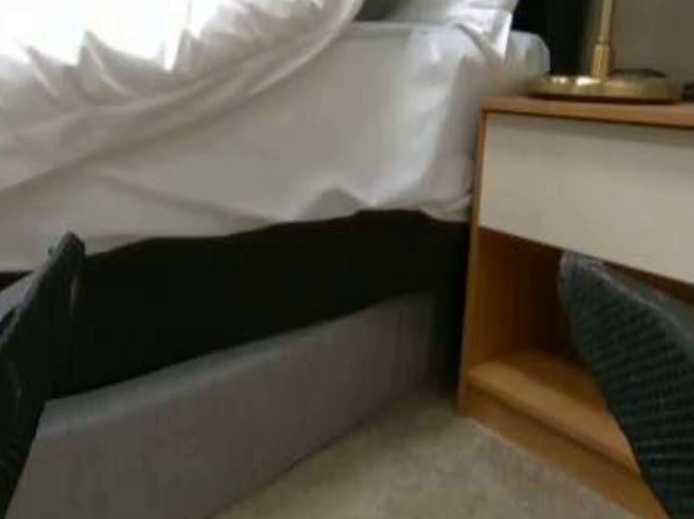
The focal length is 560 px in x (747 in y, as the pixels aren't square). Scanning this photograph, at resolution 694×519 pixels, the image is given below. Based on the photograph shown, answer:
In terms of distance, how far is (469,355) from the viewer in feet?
3.396

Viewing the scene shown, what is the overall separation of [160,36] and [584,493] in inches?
29.39

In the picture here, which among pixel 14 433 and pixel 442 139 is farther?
pixel 442 139

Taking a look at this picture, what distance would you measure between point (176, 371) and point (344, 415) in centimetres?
32.5

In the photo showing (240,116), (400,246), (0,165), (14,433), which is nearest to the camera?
(14,433)

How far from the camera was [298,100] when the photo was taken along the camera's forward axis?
73.9 cm

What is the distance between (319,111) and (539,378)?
558 mm

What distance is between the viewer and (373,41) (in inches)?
32.11

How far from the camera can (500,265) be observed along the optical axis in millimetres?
1046

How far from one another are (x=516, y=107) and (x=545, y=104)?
0.046m

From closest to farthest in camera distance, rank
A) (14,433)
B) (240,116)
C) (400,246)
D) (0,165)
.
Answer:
(14,433) < (0,165) < (240,116) < (400,246)

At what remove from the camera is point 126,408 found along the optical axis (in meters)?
0.636

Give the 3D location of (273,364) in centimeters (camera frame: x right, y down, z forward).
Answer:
(-10.5, 11.1, 78.8)

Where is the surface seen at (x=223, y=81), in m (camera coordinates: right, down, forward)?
(-0.144, -0.154, 0.641)

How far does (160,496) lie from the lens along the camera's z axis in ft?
2.222

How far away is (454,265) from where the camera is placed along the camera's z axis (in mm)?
1048

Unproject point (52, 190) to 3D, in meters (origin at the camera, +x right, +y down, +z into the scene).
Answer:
(-0.302, -0.054, 0.547)

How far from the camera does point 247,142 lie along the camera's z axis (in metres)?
0.694

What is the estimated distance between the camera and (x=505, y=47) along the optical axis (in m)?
0.944

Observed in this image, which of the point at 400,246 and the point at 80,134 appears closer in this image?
the point at 80,134

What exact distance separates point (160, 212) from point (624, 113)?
0.599 metres

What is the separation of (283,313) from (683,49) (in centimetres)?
74.0

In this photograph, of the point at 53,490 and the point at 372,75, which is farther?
the point at 372,75
